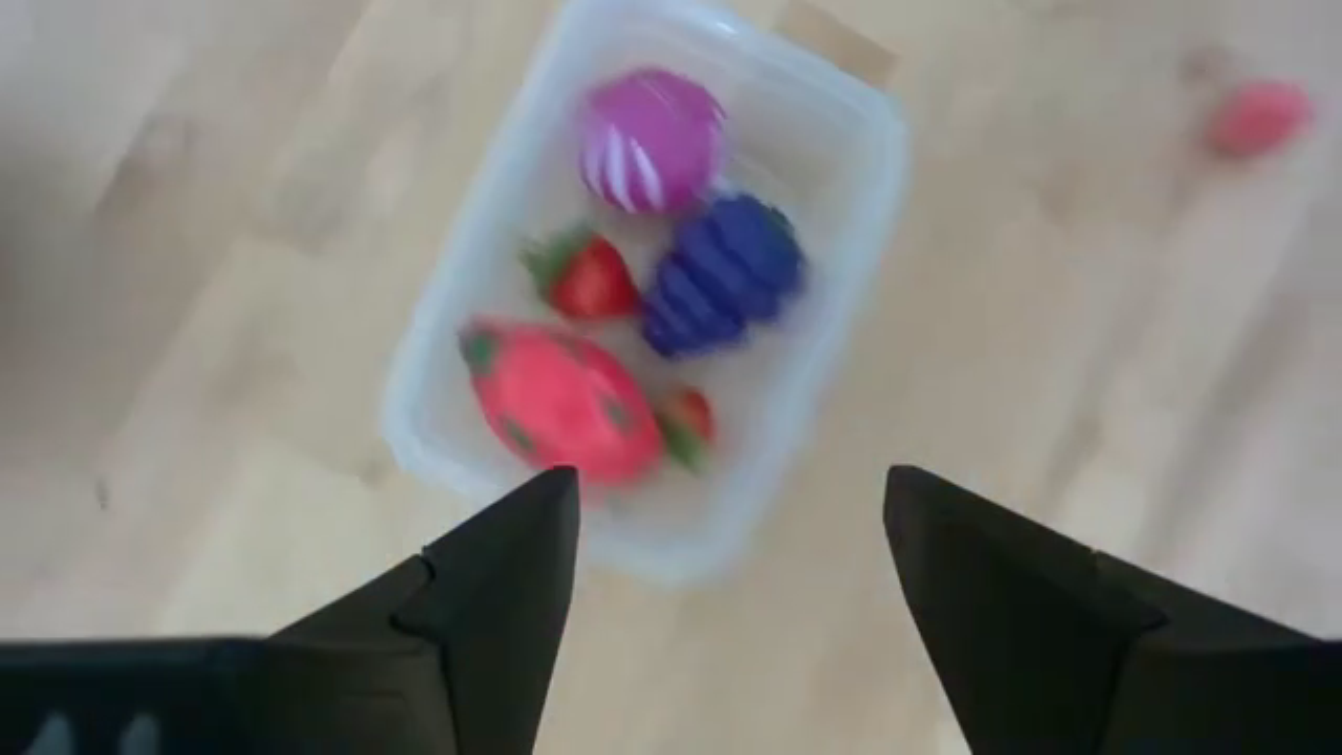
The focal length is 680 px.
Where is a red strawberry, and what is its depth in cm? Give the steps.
Location: (579, 271)
Endpoints: (561, 236), (601, 317)
Apparent span = sqrt((601 - 561)**2 + (317 - 236)**2) = 90 px
True span ~ 3.2 cm
Distance = focal length * true span / apparent span = 680 * 3.2 / 90 = 24.2 cm
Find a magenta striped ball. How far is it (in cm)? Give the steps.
Location: (655, 118)
Endpoints: (583, 140), (724, 140)
Apparent span = 724 - 583 = 141 px
True span ~ 4.6 cm
Distance = focal length * true span / apparent span = 680 * 4.6 / 141 = 22.2 cm
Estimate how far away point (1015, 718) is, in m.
0.073
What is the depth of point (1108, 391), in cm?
27.6
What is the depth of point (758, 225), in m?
0.221
